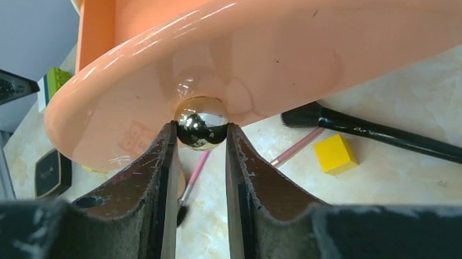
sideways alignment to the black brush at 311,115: right by 9.3cm
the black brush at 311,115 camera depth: 33.0cm
